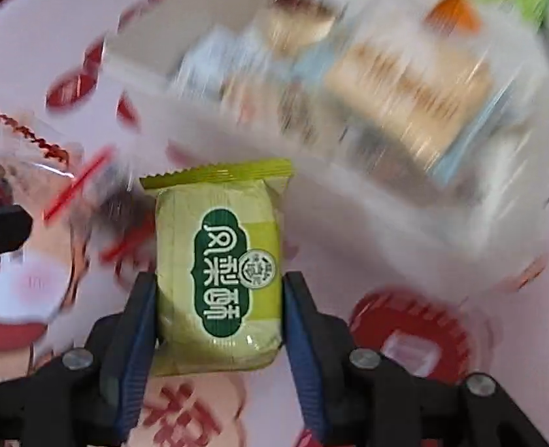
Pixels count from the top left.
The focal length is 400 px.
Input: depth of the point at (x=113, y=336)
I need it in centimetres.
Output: 8.6 cm from the camera.
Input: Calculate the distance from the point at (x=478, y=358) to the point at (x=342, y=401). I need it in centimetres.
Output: Looks like 21.2 cm.
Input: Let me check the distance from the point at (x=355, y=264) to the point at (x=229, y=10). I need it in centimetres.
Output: About 26.5 cm, straight-line.
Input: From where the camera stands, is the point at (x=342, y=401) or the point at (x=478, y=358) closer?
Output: It looks like the point at (x=342, y=401) is nearer.
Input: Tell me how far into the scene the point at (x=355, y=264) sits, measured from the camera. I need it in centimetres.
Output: About 27.0 cm from the camera.
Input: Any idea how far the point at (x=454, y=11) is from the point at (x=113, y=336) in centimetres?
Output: Looks like 34.2 cm.
